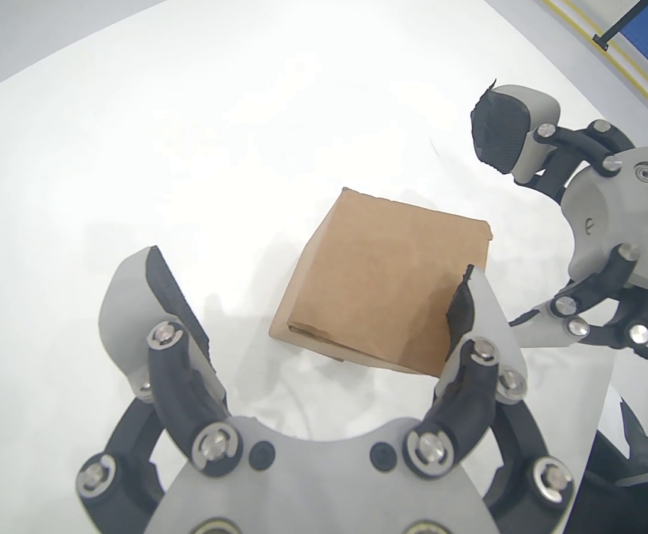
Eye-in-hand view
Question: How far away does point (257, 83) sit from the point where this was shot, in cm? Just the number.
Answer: 25

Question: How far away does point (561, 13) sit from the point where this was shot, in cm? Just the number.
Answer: 176

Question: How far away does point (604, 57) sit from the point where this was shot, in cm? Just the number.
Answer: 179

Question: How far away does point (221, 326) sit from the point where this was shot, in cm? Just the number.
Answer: 20

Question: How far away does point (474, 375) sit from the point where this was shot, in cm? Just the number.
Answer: 8

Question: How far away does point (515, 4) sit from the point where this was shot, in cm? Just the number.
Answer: 165

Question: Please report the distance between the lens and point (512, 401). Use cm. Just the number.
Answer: 8

